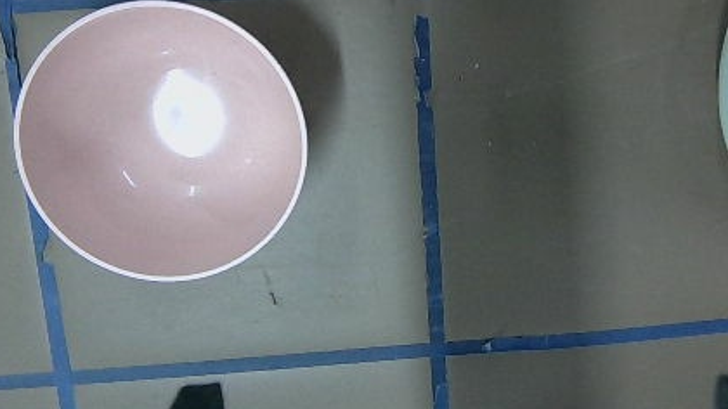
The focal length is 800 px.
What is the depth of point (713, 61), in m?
0.483
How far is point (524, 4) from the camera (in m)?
0.471
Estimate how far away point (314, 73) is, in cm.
47.5
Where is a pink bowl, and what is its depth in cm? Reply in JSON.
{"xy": [163, 141], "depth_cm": 47.0}
